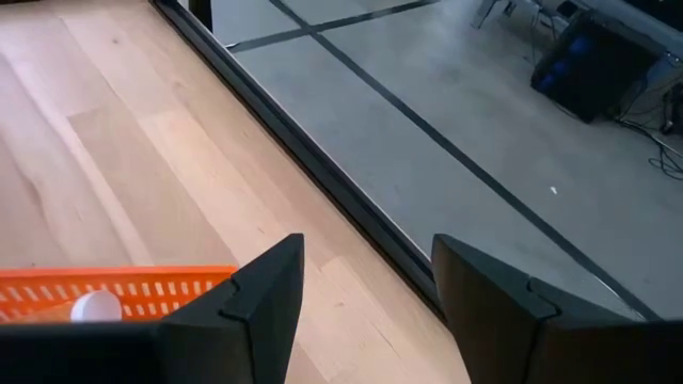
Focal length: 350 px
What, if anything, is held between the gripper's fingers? Nothing is held between the gripper's fingers.
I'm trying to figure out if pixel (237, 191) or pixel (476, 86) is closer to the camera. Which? Pixel (237, 191).
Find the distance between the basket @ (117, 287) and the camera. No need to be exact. Roughly 0.2 m.
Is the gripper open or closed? The gripper is open.
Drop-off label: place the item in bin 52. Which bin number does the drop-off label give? Bin 52.
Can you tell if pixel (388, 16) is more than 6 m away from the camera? No.
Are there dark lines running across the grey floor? Yes, there are.
